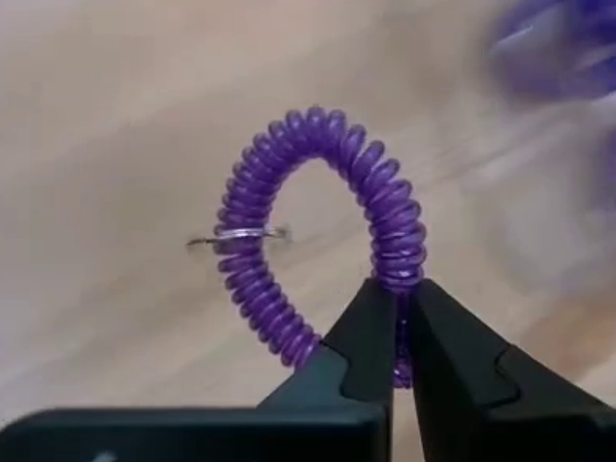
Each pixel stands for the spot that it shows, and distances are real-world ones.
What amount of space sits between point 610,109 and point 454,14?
0.293 feet

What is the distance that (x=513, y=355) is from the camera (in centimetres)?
7.0

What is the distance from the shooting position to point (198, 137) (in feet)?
0.62

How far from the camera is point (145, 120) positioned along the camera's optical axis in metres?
0.18

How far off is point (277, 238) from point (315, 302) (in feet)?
0.10

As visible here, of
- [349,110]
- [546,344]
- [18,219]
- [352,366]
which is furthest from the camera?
[546,344]

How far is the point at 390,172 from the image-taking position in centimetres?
10.4

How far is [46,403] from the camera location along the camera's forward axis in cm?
18.1

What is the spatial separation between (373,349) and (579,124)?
0.20 metres

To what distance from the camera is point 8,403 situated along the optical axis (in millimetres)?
178

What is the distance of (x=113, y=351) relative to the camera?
7.27 inches

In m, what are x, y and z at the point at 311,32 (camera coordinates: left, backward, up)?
(-0.002, -0.196, 0.077)

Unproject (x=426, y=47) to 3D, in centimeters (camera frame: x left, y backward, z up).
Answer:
(-4.9, -20.6, 7.6)

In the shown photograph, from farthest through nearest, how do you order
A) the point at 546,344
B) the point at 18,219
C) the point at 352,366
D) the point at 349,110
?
the point at 546,344 > the point at 349,110 > the point at 18,219 > the point at 352,366

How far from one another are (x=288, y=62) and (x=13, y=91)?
9.3cm

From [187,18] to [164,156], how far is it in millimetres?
51

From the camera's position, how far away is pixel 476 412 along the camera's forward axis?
6.1cm

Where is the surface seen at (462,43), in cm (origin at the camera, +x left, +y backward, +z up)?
(-6.6, -20.9, 8.0)

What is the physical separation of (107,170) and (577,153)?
19.7 cm

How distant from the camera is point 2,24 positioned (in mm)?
175

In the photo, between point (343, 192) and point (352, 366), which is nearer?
point (352, 366)

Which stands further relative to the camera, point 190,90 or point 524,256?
point 524,256

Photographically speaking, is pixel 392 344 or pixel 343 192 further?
pixel 343 192
